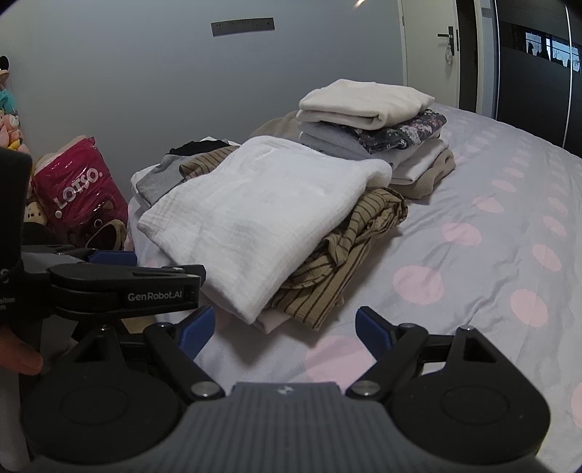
Prompt: What depth does the camera see the rumpled tan striped garment @ (342, 254) at?
Response: approx. 10.5 in

Prompt: Tell me which of pixel (321, 42) and pixel (409, 102) sits nearer to the lens.
Response: pixel (409, 102)

Prompt: Between pixel (450, 300) and pixel (92, 225), which is nearer the lens?
Response: pixel (450, 300)

